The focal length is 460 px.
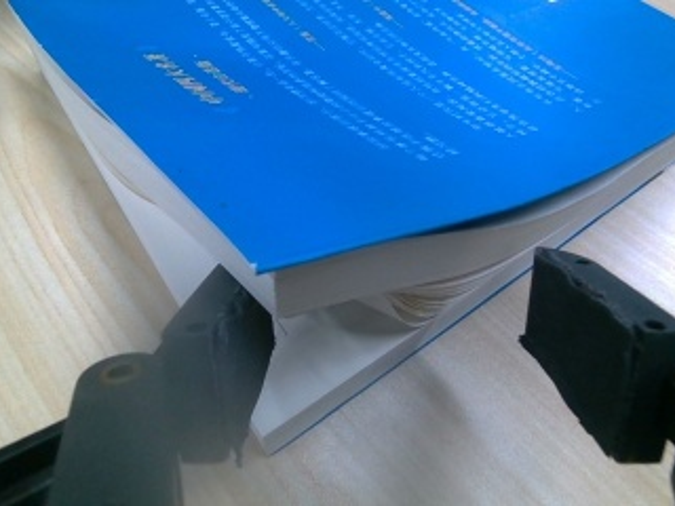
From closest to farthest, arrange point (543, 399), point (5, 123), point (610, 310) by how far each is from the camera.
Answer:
point (610, 310) → point (543, 399) → point (5, 123)

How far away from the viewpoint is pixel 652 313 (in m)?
0.070

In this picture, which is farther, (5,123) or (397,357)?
(5,123)

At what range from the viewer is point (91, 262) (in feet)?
0.460

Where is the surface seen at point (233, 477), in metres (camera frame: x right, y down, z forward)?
(-0.026, 0.055, 0.113)

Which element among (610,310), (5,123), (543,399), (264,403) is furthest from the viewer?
(5,123)

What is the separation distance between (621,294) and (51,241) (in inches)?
5.97

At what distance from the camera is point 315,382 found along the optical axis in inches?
4.54

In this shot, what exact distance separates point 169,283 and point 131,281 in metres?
0.014

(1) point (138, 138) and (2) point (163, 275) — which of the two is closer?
(1) point (138, 138)

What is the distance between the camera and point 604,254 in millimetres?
166

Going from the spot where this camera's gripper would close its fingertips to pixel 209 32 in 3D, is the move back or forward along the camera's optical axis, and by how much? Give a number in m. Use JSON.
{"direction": "forward", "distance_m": 0.033}

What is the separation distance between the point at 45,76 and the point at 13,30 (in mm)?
38

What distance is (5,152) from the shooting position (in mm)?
159

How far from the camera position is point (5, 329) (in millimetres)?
127

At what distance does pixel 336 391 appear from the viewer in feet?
0.386

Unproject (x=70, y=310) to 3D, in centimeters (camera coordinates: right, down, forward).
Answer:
(-7.5, 1.6, 13.2)

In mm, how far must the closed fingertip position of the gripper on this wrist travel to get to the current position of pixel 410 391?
36

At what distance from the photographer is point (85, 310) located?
0.433 feet

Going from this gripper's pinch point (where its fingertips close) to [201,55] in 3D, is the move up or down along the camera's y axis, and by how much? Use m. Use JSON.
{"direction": "up", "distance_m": 0.063}

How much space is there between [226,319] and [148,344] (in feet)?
0.219

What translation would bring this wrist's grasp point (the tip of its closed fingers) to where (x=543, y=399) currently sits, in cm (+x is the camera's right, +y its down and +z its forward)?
(4.7, 3.5, 2.1)

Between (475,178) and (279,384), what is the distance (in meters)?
0.067

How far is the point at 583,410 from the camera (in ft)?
0.255

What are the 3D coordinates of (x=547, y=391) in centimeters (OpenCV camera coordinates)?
(6.3, 4.2, 13.4)
